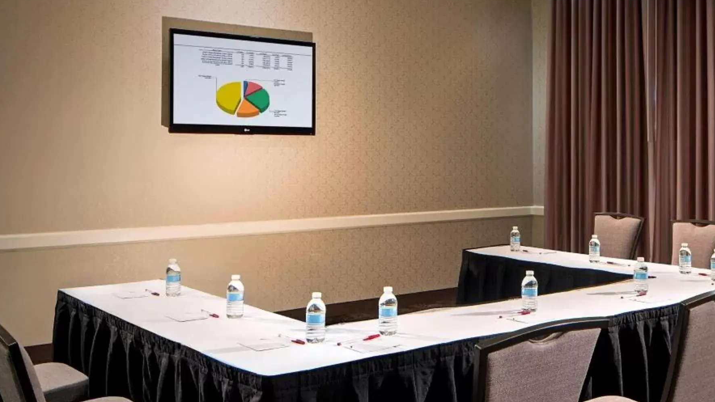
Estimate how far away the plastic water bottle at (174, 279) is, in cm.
360.5
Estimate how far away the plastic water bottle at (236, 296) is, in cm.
311.1
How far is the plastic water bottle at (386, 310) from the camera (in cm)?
279.1
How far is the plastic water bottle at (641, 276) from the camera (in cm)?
370.7
